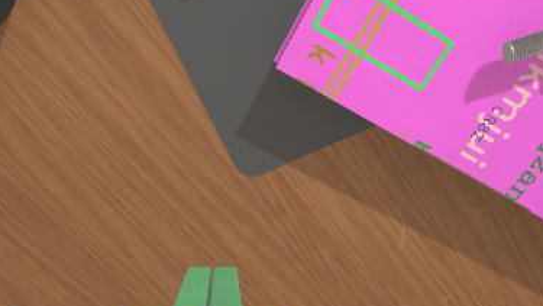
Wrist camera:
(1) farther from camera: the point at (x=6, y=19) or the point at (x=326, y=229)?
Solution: point at (x=326, y=229)
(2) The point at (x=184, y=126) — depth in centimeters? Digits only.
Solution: 20.3
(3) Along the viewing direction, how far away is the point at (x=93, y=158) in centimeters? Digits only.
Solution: 20.6
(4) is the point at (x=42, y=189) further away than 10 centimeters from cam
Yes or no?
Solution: Yes
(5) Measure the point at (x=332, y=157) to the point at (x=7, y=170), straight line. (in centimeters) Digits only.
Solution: 15.8
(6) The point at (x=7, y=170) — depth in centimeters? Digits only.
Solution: 20.6
